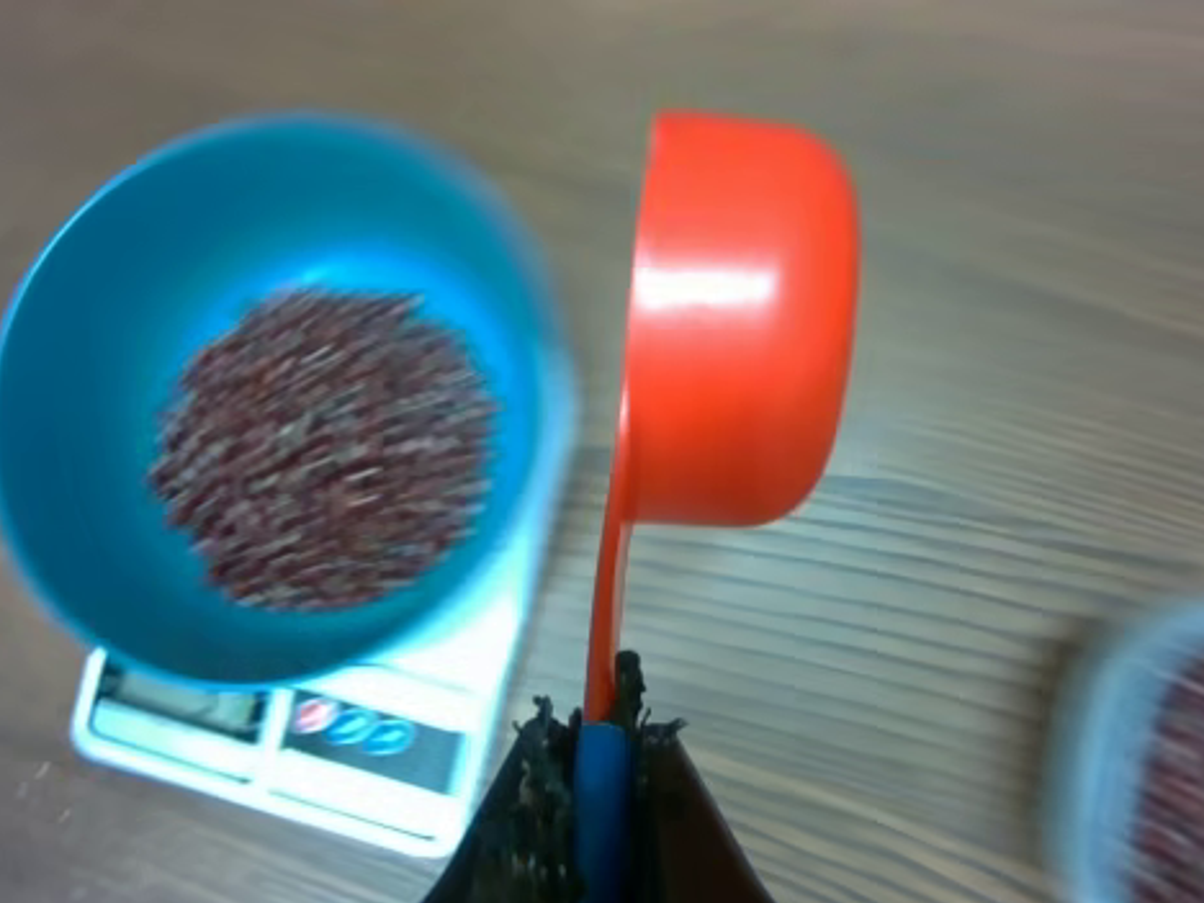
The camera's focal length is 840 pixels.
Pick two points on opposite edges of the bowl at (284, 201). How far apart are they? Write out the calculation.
Real size ≈ 17.2 cm
Edge pixels: (3, 532), (539, 264)
Size in pixels = √((539 - 3)² + (532 - 264)²) = 599 px
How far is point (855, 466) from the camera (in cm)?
32.8
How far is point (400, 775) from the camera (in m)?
0.30
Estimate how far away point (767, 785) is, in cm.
30.8
